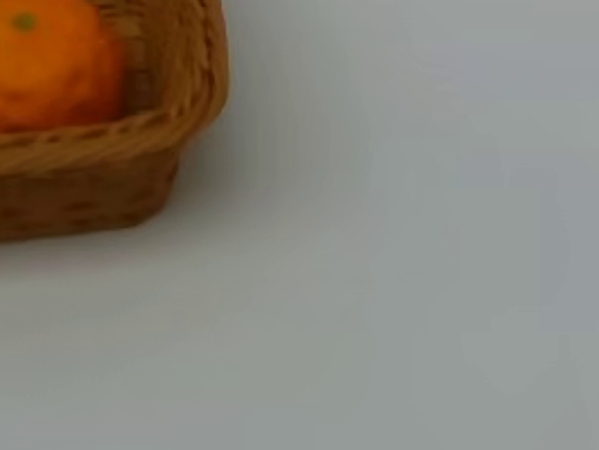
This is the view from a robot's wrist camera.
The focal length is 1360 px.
> How long would a straight line from pixel (591, 87) to pixel (430, 236) be in inches? Just the number.
4.5
> What distance separates pixel (591, 87) from the camera in inches? Just the number.
23.6
> how far away is pixel (423, 392) from the camera in this shot
Give it in inches. Just the number.
18.9
